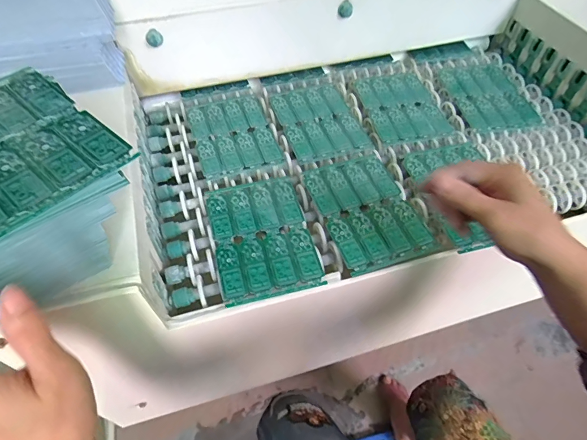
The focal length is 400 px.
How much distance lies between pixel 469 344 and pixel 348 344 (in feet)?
2.826

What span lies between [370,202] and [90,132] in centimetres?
35.3

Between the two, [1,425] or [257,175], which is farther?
[257,175]

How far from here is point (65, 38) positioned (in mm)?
476

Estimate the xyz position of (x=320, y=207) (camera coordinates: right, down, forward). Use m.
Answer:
(0.037, -0.017, 0.532)

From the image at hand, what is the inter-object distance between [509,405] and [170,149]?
1.369 meters

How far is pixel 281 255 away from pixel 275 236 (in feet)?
0.098

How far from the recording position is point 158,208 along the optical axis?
539 millimetres

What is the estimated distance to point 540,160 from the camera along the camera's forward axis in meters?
0.609

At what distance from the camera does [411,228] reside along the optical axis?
51.0 centimetres

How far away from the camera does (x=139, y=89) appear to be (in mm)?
641

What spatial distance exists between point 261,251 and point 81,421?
0.901ft

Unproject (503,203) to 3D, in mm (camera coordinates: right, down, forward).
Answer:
(174, -13, 331)

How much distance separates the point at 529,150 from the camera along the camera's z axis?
2.030ft

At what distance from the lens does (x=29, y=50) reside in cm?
47.3

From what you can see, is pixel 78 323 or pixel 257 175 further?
pixel 257 175

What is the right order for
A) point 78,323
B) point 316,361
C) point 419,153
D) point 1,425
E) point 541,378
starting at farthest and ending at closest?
point 541,378 > point 316,361 > point 419,153 > point 78,323 > point 1,425

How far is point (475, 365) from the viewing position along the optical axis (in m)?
1.356

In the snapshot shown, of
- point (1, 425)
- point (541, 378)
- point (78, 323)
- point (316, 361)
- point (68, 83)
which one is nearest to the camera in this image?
point (1, 425)

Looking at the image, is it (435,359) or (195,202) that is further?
(435,359)

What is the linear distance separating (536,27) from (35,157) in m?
0.864

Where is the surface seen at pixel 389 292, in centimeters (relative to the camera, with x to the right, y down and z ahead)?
(16.8, 12.7, 69.1)

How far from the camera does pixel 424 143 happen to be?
629 millimetres
